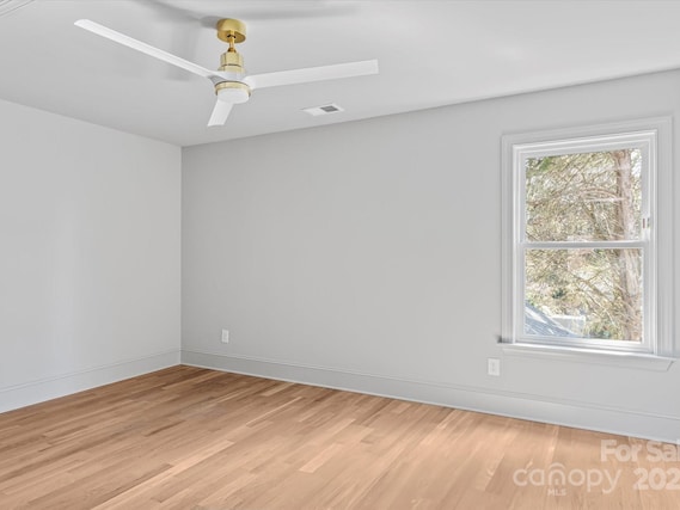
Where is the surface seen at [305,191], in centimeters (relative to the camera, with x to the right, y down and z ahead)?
(-32, -58, 440)

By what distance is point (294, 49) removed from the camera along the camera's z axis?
8.81ft

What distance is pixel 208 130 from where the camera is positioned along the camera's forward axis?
4446mm

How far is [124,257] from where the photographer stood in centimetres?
458

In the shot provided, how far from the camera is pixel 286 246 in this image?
178 inches

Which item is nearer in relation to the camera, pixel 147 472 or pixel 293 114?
pixel 147 472

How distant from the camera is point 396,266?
3.94 meters

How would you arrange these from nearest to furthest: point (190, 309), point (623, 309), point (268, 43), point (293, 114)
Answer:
1. point (268, 43)
2. point (623, 309)
3. point (293, 114)
4. point (190, 309)

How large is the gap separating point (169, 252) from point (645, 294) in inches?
168

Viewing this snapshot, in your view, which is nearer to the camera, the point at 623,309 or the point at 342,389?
the point at 623,309

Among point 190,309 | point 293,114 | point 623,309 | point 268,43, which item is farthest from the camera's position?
point 190,309

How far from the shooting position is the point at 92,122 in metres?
4.22

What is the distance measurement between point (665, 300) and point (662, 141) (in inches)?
39.4

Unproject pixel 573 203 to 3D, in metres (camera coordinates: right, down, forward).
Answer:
(1.65, -0.36, 3.39)

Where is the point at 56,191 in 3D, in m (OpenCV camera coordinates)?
(-2.36, -0.53, 4.00)

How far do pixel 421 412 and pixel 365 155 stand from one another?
2.13 metres

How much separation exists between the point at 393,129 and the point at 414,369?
197cm

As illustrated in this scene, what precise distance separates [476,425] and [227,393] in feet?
6.77

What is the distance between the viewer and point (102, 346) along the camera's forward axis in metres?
4.36

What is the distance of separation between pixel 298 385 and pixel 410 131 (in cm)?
242

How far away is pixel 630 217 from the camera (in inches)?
126

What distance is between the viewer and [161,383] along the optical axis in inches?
173

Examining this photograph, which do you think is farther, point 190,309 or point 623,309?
point 190,309
